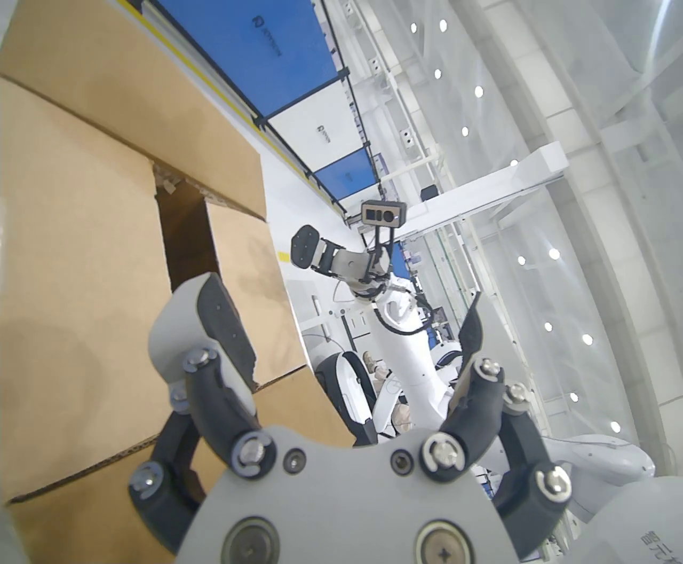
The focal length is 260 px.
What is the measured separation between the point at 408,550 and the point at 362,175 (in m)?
4.75

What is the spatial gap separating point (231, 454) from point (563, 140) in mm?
5283

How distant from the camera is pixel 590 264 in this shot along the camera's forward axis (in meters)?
4.01

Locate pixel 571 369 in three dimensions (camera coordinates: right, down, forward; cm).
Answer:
(465.7, 182.2, 506.8)

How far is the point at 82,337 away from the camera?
0.393 feet

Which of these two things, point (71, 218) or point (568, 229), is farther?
point (568, 229)

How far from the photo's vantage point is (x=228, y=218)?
1.033ft

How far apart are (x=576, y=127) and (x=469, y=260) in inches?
120.84

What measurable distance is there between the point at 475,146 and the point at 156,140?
6.22 meters

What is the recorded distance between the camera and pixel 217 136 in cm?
31.6

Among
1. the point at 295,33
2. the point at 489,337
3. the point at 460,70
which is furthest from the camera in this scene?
the point at 460,70

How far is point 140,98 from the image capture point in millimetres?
215

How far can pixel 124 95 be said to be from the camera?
200 mm

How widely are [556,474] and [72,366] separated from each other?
193 mm

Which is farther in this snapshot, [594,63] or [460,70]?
[460,70]

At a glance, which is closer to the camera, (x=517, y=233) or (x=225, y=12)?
(x=225, y=12)

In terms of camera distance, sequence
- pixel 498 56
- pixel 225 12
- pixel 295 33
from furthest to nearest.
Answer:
pixel 498 56 > pixel 295 33 > pixel 225 12

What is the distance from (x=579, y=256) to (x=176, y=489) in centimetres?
572.4

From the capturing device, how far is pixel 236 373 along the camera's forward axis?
87mm

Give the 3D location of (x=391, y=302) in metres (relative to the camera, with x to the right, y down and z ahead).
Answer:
(0.076, 0.035, 0.446)

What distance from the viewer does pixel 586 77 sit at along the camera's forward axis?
320.7 cm

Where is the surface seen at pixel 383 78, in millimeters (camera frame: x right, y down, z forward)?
(679, -3897, 4719)

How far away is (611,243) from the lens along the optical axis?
3.53 meters
